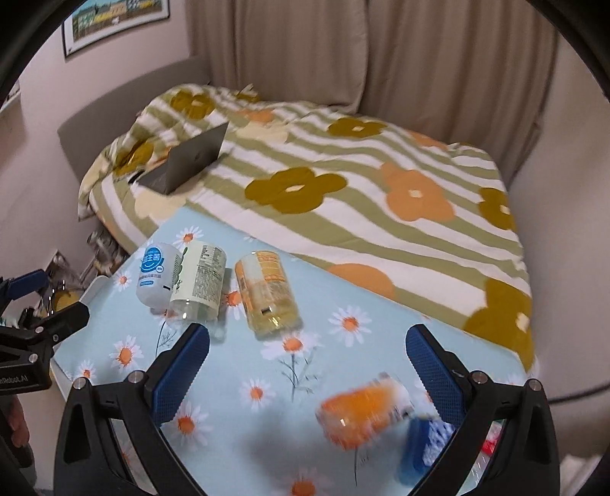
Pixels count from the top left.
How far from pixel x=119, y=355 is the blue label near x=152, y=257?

6.2 inches

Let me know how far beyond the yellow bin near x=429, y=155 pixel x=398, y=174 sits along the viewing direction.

This image doesn't seem to have a yellow bin in it.

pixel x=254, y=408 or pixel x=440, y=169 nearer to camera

pixel x=254, y=408

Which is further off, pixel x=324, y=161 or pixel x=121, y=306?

pixel x=324, y=161

